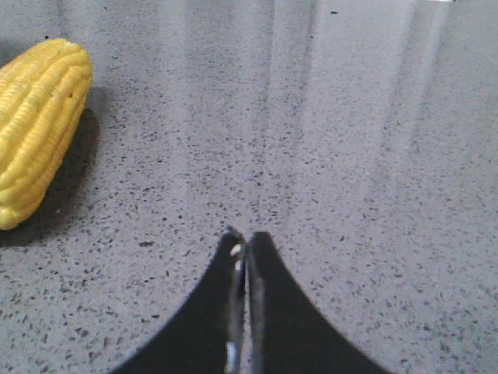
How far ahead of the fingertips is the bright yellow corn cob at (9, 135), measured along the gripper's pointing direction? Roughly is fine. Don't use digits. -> eight centimetres
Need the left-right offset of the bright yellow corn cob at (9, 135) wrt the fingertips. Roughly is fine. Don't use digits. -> left by ten centimetres
